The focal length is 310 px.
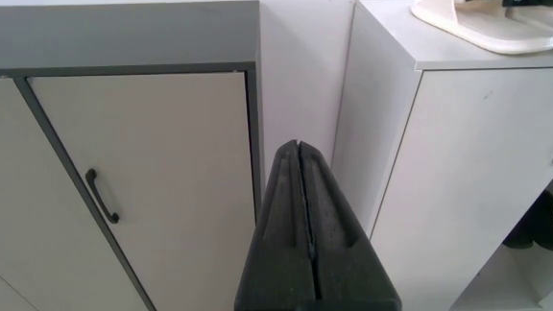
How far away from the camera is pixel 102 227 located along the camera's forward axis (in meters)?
0.456

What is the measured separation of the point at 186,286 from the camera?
0.568 metres

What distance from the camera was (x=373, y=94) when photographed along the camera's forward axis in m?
0.465

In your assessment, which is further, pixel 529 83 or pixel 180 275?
pixel 180 275

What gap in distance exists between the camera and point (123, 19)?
0.444 m

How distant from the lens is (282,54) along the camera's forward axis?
588 millimetres

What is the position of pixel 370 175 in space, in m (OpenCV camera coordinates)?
(0.144, 0.030, 0.483)

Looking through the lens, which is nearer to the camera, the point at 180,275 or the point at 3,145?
the point at 3,145

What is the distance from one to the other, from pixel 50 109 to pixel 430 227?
54.2cm

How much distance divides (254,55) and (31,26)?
33.1 centimetres

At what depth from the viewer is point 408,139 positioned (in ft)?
1.304

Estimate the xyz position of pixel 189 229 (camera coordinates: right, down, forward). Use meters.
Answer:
(-0.132, 0.113, 0.469)

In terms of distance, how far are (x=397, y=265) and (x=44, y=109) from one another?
0.573m

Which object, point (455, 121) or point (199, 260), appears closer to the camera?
point (455, 121)

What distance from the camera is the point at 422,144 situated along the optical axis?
15.76 inches

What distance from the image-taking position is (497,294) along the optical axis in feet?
2.311

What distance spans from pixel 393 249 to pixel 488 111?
0.263m

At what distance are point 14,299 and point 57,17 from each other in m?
0.512

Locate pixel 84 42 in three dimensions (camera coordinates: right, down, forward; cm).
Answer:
(-22.7, -13.3, 36.9)

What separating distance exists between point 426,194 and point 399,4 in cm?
29.9

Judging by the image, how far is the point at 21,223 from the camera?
1.455 feet
